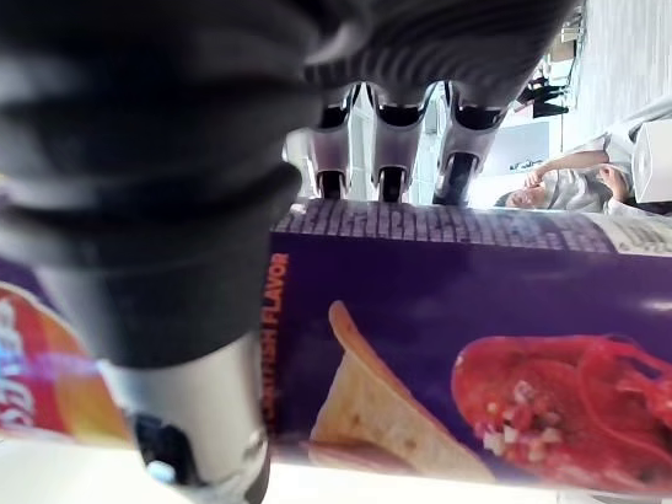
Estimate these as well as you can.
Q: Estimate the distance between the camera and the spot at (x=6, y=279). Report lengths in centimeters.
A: 8.5 centimeters
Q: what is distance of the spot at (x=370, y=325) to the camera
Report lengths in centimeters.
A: 8.7 centimeters
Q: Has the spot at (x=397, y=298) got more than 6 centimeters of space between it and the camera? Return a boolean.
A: True
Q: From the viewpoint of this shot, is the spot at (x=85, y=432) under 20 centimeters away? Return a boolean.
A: True
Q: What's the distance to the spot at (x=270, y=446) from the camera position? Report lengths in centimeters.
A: 9.2 centimeters
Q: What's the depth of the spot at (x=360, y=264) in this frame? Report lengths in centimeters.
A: 9.2 centimeters
